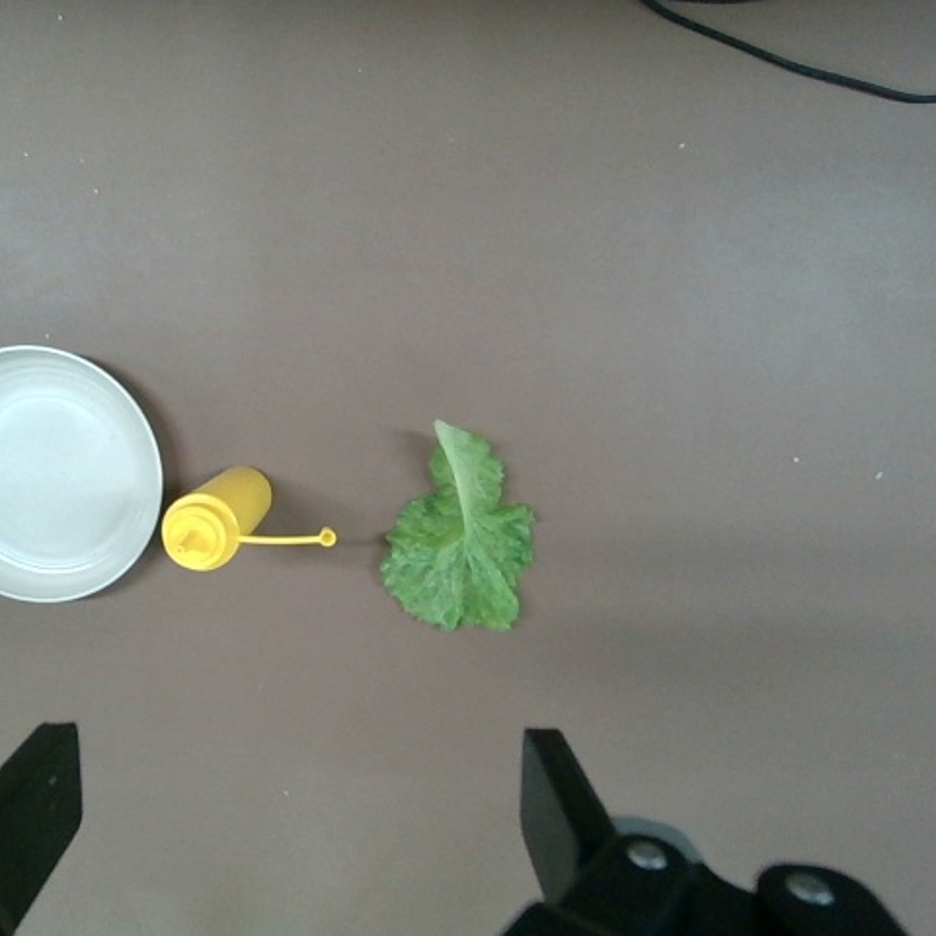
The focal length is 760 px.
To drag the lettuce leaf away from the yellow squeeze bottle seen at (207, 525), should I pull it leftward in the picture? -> No.
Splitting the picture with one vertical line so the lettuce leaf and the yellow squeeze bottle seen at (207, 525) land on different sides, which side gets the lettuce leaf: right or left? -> Right.
